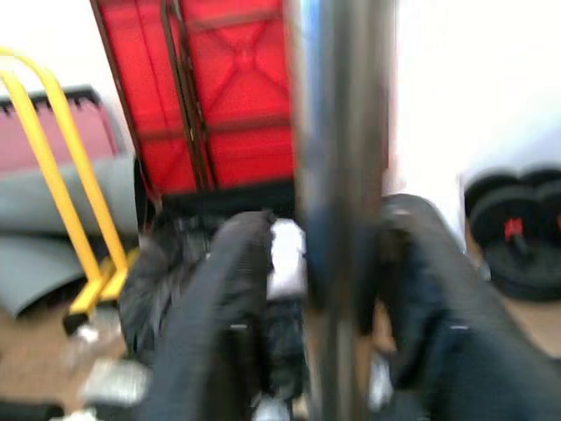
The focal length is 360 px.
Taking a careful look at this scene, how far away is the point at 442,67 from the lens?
3.713 feet

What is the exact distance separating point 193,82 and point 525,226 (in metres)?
1.049

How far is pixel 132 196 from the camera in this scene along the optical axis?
1.115 metres

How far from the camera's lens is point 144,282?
0.748 m

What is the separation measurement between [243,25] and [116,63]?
425mm

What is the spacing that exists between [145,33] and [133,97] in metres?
0.203

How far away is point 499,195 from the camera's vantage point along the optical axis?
963 mm

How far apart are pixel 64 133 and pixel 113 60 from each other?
12.15 inches

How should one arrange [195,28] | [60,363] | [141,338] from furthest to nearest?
[195,28]
[60,363]
[141,338]

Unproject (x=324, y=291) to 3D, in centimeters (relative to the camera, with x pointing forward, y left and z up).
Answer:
(8.5, -1.1, -2.0)

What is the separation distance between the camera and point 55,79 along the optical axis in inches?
36.51

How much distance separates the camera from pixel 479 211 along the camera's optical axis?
3.246 ft

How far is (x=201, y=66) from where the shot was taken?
1118 mm

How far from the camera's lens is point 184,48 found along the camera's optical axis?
1072mm

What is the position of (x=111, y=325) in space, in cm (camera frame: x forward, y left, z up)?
(95.0, 44.7, -31.6)

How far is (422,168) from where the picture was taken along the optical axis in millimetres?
1088

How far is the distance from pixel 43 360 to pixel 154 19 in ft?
3.269

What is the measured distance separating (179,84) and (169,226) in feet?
1.489

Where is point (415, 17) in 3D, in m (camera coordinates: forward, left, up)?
(1.081, -0.410, 0.576)

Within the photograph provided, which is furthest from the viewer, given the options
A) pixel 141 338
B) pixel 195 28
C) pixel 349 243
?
pixel 195 28

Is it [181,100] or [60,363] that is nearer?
[60,363]

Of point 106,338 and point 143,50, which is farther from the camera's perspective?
point 143,50
